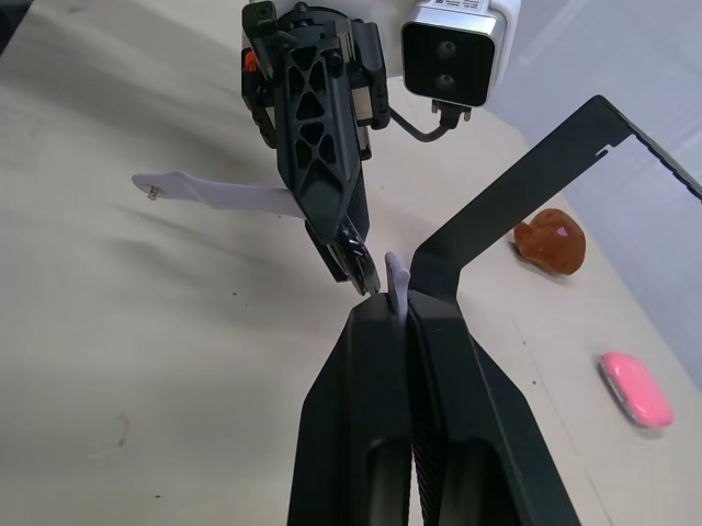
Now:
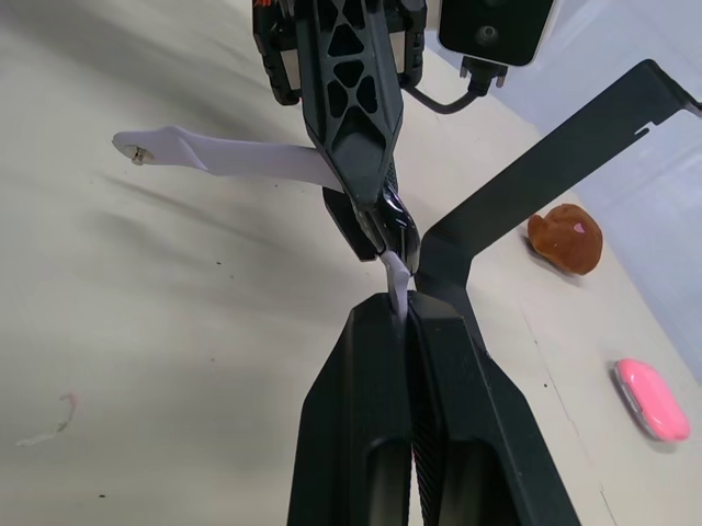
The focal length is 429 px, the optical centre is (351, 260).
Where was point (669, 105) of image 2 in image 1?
[621, 131]
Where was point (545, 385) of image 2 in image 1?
[534, 382]
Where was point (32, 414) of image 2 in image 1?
[93, 432]
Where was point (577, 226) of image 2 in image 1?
[560, 230]
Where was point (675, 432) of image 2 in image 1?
[659, 418]
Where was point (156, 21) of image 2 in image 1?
[161, 69]
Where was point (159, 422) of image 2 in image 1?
[195, 433]
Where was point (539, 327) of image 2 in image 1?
[527, 328]
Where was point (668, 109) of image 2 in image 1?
[621, 134]
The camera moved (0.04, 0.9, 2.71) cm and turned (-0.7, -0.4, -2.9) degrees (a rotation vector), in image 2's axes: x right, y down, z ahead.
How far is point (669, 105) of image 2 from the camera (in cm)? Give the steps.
In image 1: (621, 131)
Lens distortion: too large to triangulate
Estimated depth ≈ 20.8 cm
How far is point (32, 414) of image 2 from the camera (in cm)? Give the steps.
In image 1: (93, 432)
Lens distortion: too large to triangulate
Estimated depth ≈ 12.2 cm
